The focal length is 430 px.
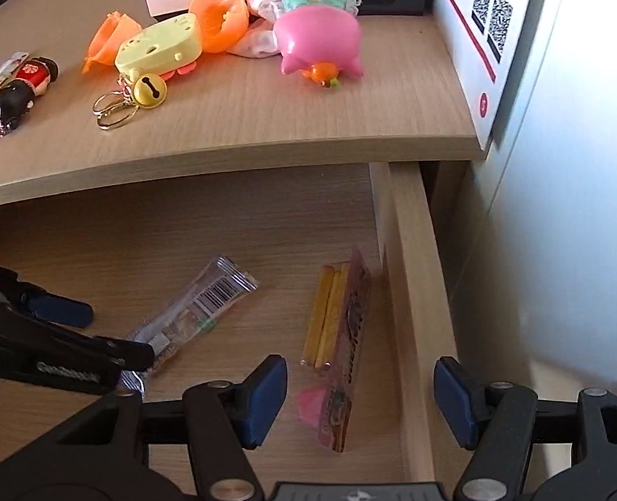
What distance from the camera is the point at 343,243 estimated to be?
305 mm

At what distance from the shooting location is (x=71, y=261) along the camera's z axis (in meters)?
0.314

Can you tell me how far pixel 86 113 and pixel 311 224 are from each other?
7.10 inches

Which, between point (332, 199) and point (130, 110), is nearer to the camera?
point (130, 110)

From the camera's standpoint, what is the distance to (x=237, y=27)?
0.787ft

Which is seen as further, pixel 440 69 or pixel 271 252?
pixel 271 252

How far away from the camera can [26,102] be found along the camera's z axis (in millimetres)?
246

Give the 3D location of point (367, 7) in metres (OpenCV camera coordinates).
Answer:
(0.037, -0.173, 0.264)

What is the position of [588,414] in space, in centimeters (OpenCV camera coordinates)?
(5.5, 3.3, 6.7)

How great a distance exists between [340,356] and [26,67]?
12.37 inches

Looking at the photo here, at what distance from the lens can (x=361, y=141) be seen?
19.5 cm

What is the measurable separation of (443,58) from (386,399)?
0.212 meters

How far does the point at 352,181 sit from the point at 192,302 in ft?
0.511

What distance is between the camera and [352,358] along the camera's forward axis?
25.6 centimetres

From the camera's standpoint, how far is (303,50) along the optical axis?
206mm

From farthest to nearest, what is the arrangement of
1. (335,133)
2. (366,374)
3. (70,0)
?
(70,0)
(366,374)
(335,133)

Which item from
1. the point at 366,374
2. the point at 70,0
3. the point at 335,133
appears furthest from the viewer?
the point at 70,0

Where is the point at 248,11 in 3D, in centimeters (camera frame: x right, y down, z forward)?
(-4.4, -16.0, 25.2)

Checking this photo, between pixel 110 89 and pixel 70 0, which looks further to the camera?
pixel 70 0

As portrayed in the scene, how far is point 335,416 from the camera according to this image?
0.228 meters

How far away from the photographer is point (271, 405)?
0.338 ft

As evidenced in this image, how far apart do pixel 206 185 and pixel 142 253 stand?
0.256ft

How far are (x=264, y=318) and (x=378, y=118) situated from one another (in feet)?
0.488
